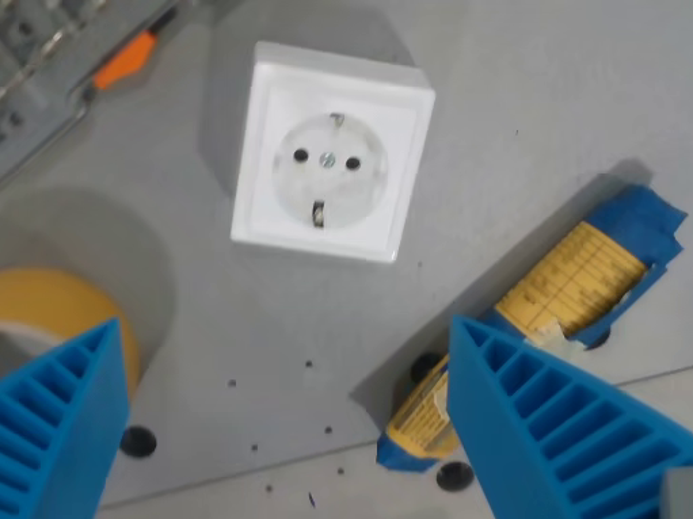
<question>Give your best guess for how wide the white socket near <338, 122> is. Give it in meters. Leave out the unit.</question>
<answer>0.060</answer>
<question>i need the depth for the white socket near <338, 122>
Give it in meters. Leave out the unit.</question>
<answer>0.276</answer>
